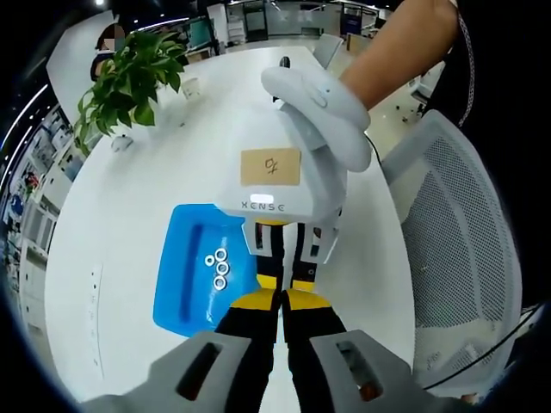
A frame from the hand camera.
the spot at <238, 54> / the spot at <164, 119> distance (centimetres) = 93.6
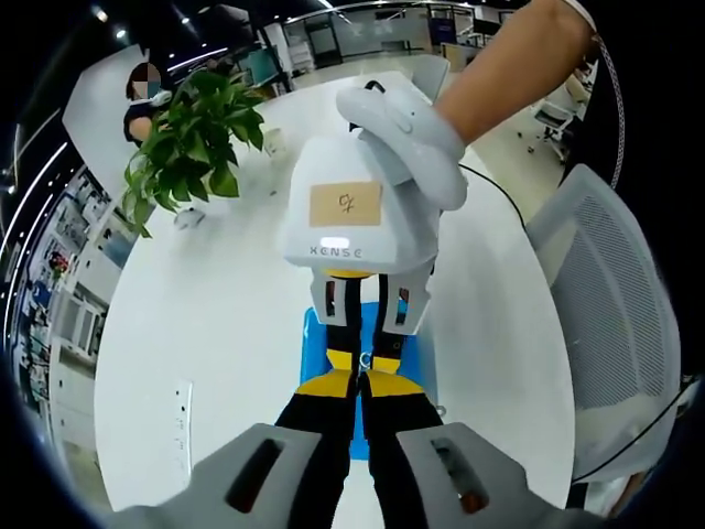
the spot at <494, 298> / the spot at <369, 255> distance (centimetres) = 27.0
